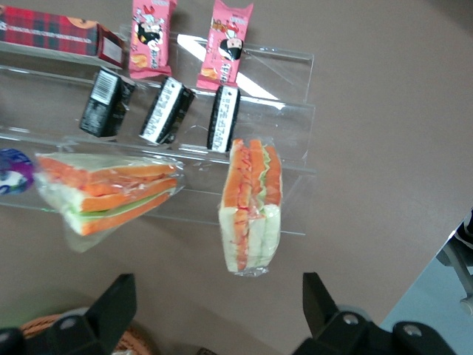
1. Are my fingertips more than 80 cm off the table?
No
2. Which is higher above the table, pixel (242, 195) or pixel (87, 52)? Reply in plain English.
Of pixel (242, 195) and pixel (87, 52), pixel (242, 195) is higher.
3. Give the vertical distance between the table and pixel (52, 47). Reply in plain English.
Measured up from the table, pixel (52, 47) is at 11.2 cm.
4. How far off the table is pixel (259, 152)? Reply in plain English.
Relative to the table, the height of pixel (259, 152) is 17.9 cm.
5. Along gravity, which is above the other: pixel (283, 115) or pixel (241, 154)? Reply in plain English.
The one that's higher is pixel (241, 154).
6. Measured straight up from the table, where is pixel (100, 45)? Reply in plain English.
Relative to the table, the height of pixel (100, 45) is 10.4 cm.
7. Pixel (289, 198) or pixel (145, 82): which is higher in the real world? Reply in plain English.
The one that's higher is pixel (145, 82).
